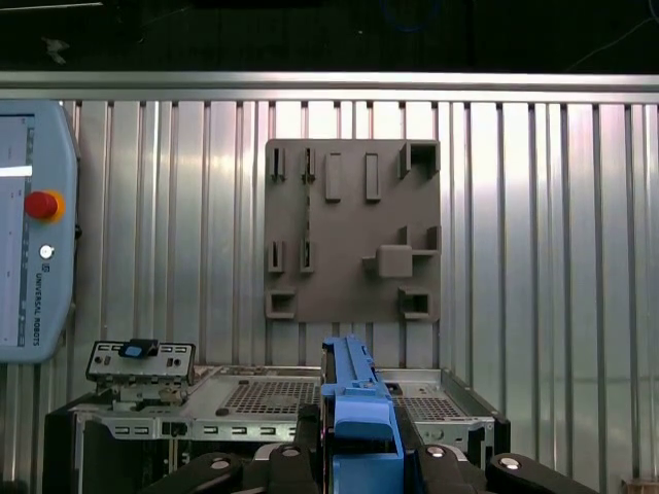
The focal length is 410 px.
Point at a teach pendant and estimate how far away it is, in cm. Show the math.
Position in the image: (30, 269)
Edge pixels: (39, 100), (39, 362)
Span in pixels = 362 − 100 = 262 px
Actual span ≈ 29.3 cm
Depth = focal length × actual span ÷ span in pixels = 410 × 29.3 ÷ 262 = 45.9 cm
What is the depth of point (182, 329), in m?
0.484
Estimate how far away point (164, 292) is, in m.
0.485
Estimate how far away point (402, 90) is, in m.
0.496
